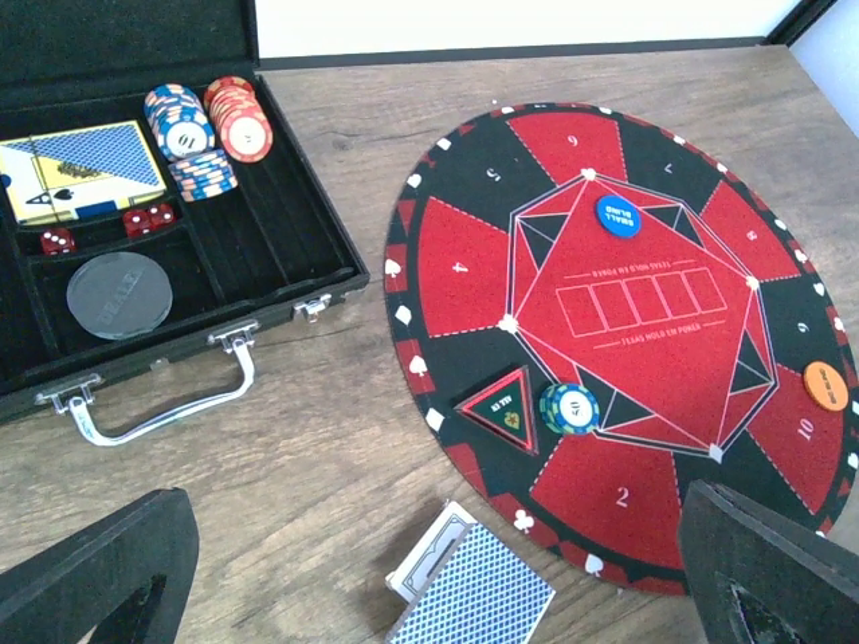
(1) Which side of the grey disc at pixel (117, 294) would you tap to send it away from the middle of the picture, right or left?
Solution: Right
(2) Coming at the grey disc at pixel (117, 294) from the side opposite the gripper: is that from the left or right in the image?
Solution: Left
